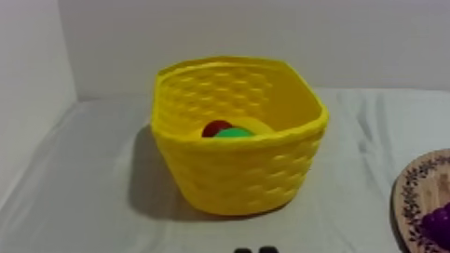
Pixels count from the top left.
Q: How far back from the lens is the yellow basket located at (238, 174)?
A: Looks like 35.6 cm.
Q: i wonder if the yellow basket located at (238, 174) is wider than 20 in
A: No
